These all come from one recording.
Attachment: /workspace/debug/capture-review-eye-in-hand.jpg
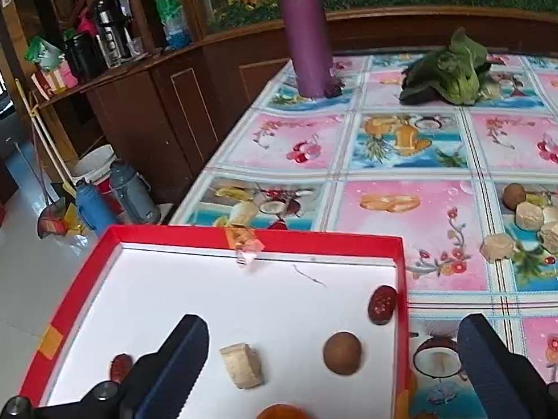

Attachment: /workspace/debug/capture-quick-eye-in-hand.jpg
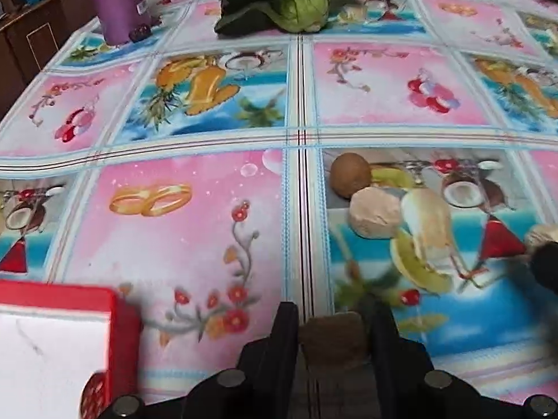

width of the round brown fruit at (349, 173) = 2.3 cm
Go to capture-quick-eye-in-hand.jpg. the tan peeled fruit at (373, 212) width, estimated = 2.4 cm
